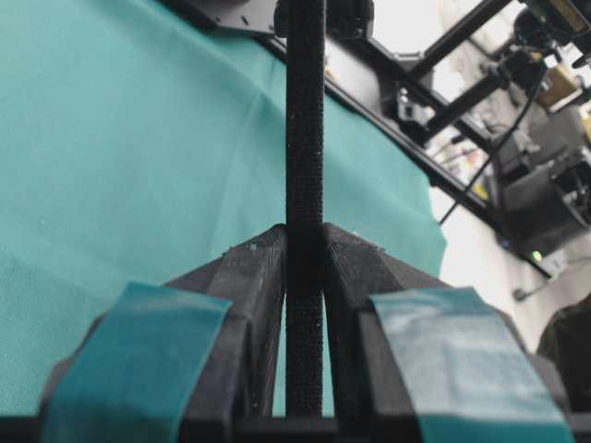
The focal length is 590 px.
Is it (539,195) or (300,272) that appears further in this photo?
(539,195)

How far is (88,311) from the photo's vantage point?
33.7 cm

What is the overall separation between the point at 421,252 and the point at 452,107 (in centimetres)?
23.2

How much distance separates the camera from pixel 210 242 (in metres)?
0.432

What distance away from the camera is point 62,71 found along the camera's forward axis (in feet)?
1.382

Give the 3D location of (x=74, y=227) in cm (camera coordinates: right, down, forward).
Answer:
(-13.1, 0.6, 36.1)

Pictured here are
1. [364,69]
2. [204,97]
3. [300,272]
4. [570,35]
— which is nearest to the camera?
[300,272]

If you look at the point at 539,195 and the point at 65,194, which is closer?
the point at 65,194

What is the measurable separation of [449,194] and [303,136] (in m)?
0.641

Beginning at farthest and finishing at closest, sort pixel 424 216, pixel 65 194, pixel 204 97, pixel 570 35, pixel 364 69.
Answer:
pixel 364 69
pixel 424 216
pixel 204 97
pixel 570 35
pixel 65 194

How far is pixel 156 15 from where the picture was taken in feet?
1.675

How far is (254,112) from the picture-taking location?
0.548 metres

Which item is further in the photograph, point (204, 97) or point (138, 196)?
point (204, 97)

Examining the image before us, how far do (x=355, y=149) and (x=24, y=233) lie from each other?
391 millimetres

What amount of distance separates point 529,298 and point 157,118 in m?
2.889

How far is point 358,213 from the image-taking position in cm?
58.5

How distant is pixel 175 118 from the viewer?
0.476m

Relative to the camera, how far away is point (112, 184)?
1.310ft

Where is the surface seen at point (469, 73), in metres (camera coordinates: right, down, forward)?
(1.222, -0.963, 3.926)

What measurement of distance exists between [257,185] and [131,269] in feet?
0.532

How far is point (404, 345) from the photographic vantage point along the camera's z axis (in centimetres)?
7.2

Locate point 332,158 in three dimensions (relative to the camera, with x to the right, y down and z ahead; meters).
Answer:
(0.047, -0.060, 0.597)

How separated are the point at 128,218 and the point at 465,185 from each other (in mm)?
512
